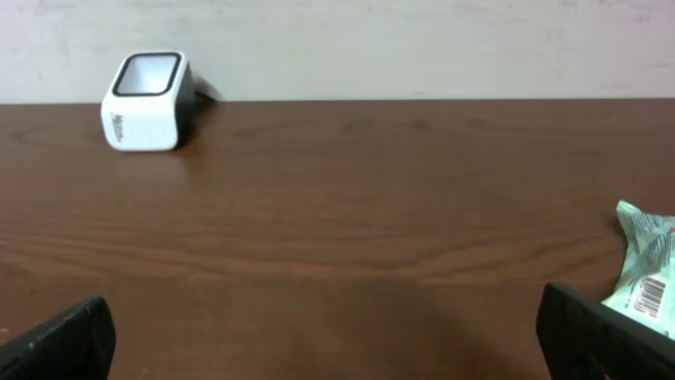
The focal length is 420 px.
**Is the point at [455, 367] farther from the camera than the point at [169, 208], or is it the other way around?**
The point at [169, 208].

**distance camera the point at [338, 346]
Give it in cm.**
28.1 cm.

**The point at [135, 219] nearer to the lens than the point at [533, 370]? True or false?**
False.

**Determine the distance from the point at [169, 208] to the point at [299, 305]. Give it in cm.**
17.7 cm.

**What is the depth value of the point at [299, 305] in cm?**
30.9 cm.

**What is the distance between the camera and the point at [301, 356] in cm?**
27.5 cm.

